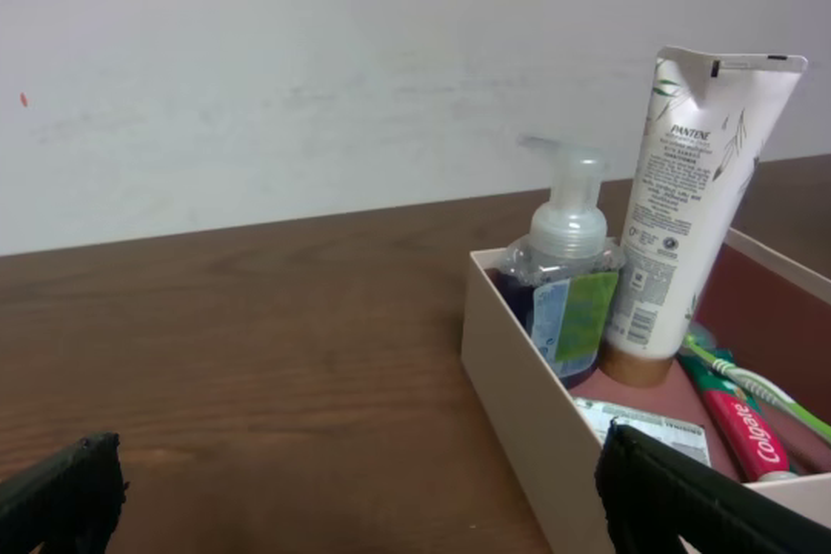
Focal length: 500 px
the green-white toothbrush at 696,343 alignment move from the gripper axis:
Right by 0.244 m, down by 0.123 m
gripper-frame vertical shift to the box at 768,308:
Down by 0.086 m
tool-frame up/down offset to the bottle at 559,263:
Down by 0.048 m
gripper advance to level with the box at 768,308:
0.209 m
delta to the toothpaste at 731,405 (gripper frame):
Right by 0.233 m, down by 0.130 m, forward by 0.167 m
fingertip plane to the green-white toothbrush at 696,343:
0.223 m
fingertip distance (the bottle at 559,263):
0.234 m
